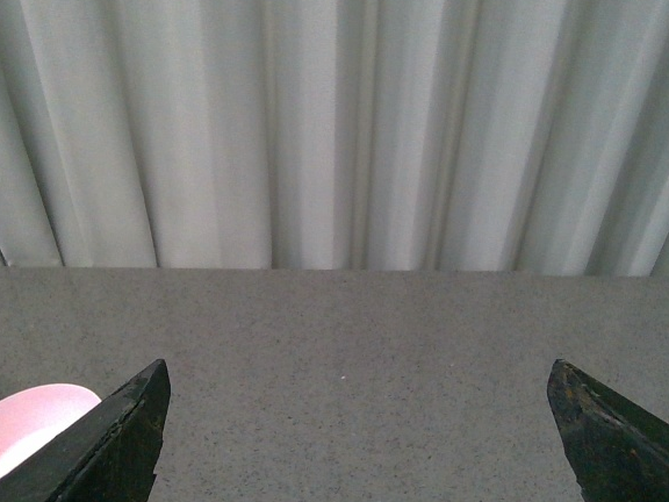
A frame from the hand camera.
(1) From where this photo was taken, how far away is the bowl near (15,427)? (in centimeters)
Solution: 41.6 cm from the camera.
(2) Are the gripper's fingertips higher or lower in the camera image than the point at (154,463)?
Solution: The gripper's fingertips are higher in the camera image.
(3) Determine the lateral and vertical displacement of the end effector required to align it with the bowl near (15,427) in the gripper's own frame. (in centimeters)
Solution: Adjust 27.8 cm left and 26.4 cm down.
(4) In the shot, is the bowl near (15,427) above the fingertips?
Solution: No.
